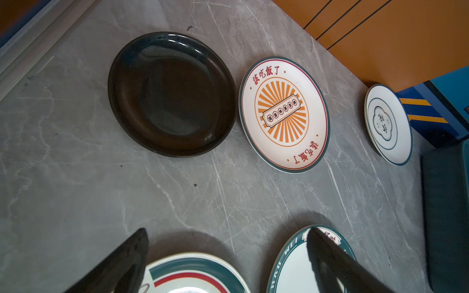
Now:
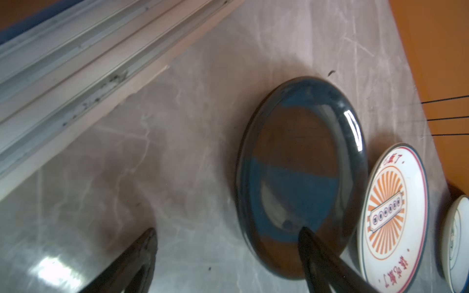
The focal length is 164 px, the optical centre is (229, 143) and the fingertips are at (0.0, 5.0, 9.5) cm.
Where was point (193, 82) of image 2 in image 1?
[73, 61]
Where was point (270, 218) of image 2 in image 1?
[160, 129]
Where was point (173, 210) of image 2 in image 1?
[82, 134]
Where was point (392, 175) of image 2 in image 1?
[279, 84]
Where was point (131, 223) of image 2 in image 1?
[54, 145]
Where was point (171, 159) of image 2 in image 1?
[72, 106]
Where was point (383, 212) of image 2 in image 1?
[277, 111]
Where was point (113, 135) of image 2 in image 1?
[28, 100]
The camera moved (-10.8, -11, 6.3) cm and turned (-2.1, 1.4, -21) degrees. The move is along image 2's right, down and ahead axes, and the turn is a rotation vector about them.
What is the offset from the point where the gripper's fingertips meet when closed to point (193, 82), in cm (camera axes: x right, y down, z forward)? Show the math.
In image 1: (73, 61)
Lens distortion: small
Corrected for the turn = (73, 61) rotated by (2.1, -1.4, 21) degrees = (104, -3)
Disparity in x = 104 - 193 = -89 px
Pixels from centre = 104 - 229 = -125 px
Depth = (focal length · move right - pixels from centre · move ahead) / disparity = (164 · (-10.8) - (-125) · 6.3) / (-89) = (-1771.2 - (-787.5)) / (-89) = -983.7 / (-89) = 11.1 cm
Right of the camera ≈ -2.4 cm
Down from the camera ≈ -3.9 cm
From the fingertips = (right, down, depth) - fingertips = (-2.4, -3.9, 11.1) - (0.0, 5.0, 9.5) = (-2.4, -8.9, 1.6) cm
Would the fingertips close on that exact spot? no
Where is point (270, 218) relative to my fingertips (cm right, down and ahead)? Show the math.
In image 1: (160, 129)
Lens distortion: small
Corrected for the turn = (160, 129) rotated by (2.1, -1.4, 21) degrees = (166, 98)
Disparity in y = 98 - 218 = -120 px
Pixels from centre = 98 - 143 = -45 px
Depth = (focal length · move down - pixels from centre · move ahead) / disparity = (164 · (-11) - (-45) · 6.3) / (-120) = (-1804 - (-283.5)) / (-120) = -1520.5 / (-120) = 12.7 cm
Right of the camera ≈ 3.1 cm
Down from the camera ≈ 5.4 cm
From the fingertips = (right, down, depth) - fingertips = (3.1, 5.4, 12.7) - (0.0, 5.0, 9.5) = (3.1, 0.4, 3.2) cm
Would the fingertips close on that exact spot? no
